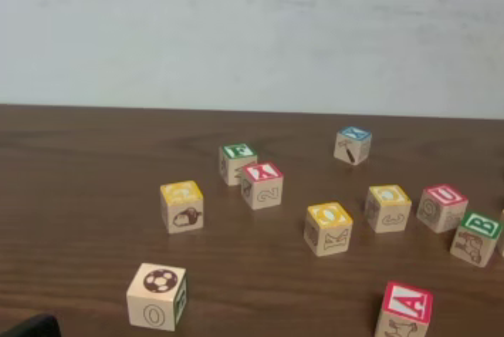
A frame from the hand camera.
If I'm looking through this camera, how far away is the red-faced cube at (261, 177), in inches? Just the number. 16.4
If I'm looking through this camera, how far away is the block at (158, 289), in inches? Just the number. 11.4
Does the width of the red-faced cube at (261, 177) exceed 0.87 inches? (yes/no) yes
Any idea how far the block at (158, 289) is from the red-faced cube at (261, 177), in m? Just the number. 0.158
